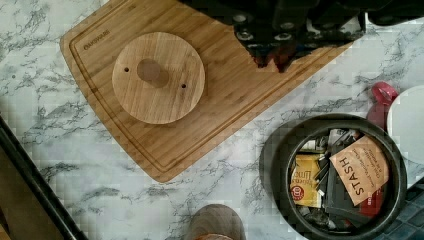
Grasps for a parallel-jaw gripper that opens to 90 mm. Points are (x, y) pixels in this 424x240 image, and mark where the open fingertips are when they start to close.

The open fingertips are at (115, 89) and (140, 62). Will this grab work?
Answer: No

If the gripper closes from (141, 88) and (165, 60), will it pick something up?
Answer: Yes

